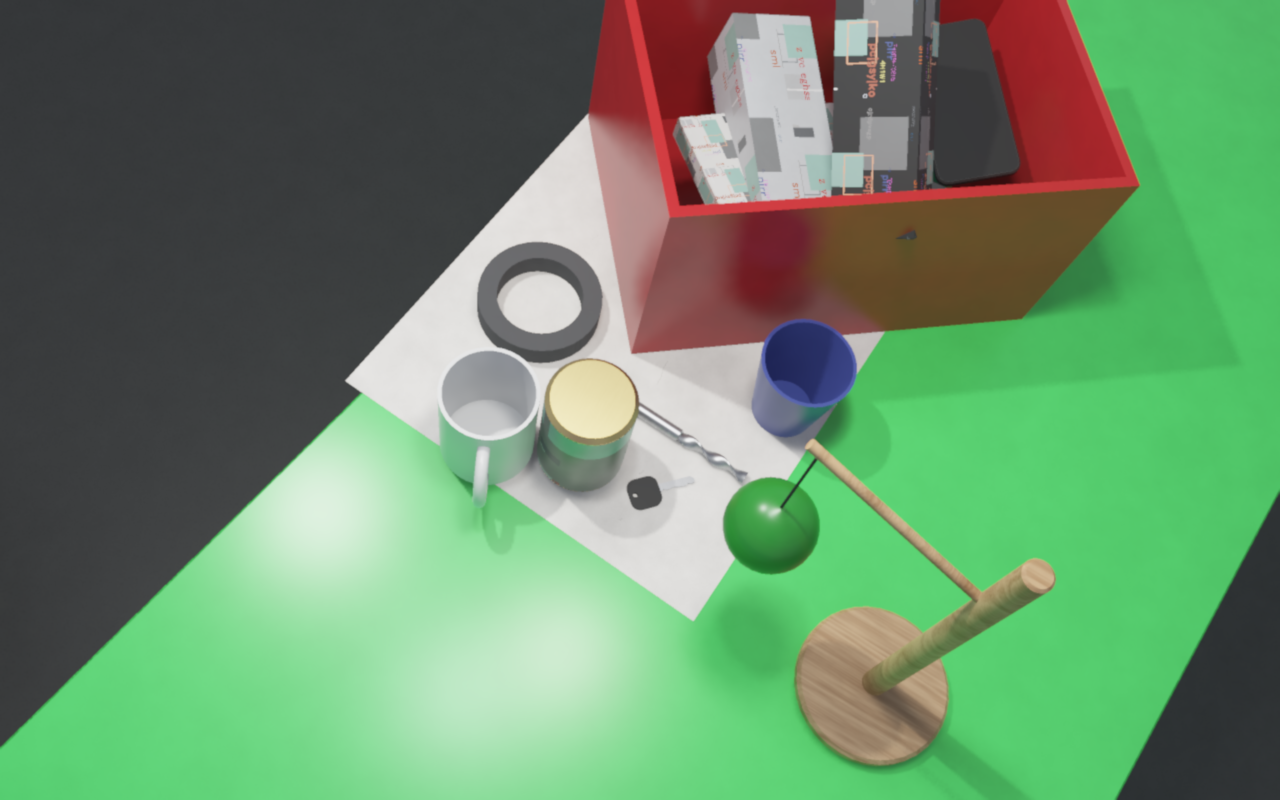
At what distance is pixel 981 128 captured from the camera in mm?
1044

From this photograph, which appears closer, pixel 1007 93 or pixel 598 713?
pixel 598 713

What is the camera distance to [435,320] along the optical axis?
41.22 inches

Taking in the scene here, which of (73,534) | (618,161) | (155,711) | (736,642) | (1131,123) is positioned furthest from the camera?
(73,534)

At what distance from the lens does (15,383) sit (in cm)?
193.4

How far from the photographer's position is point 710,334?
1049 millimetres

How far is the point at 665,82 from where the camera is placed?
3.668 ft

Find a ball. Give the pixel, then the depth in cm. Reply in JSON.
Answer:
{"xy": [770, 526], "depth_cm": 78.2}

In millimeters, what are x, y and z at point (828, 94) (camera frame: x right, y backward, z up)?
(187, -1177, 302)

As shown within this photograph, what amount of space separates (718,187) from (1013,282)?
285 millimetres

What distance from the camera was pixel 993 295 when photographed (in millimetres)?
1073

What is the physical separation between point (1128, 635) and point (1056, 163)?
40.9 cm

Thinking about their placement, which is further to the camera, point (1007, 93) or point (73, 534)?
point (73, 534)

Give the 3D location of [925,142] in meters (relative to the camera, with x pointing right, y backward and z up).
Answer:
(0.228, -0.950, 0.206)

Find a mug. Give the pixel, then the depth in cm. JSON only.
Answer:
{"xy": [487, 408], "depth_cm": 101.4}

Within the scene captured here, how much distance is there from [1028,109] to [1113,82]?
274 mm

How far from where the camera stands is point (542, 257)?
1.061m

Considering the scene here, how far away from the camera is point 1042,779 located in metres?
0.950

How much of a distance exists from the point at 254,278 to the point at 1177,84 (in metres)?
1.484
